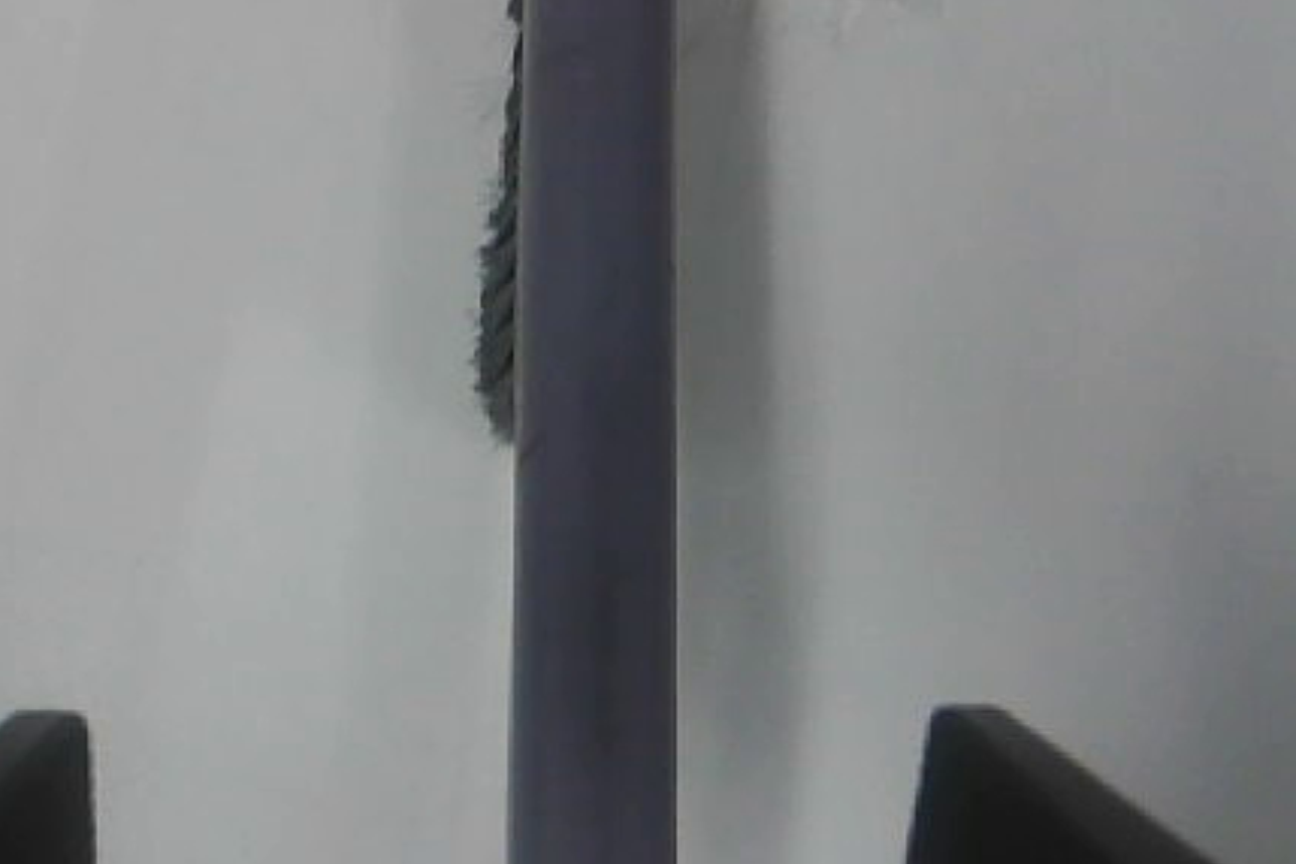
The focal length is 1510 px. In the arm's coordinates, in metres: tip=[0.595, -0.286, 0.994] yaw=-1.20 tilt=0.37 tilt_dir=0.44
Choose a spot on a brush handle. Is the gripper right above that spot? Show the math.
Brush handle: pixel (590, 663)
Where the gripper would land: (501, 612)
Offset right in the image ≈ 0.015 m
Offset up in the image ≈ -0.007 m
Image right, in the arm's axes = (cos(yaw), sin(yaw)) = (cos(-1.20), sin(-1.20)) = (0.362, -0.932)
Image up, in the arm's axes = (-sin(yaw), cos(yaw)) = (0.932, 0.362)
Move = offset right · image right + offset up · image up = 0.015 · (0.362, -0.932) + (-0.007) · (0.932, 0.362) = (-0.001, -0.017) m
Target = tip + move = (0.595, -0.286) + (-0.001, -0.017) = (0.594, -0.303) m
Distance to move = √((-0.001)² + (-0.017)²) = 0.017 m
Lined up (within 0.02 m)? 0.017 < 0.02, so yes
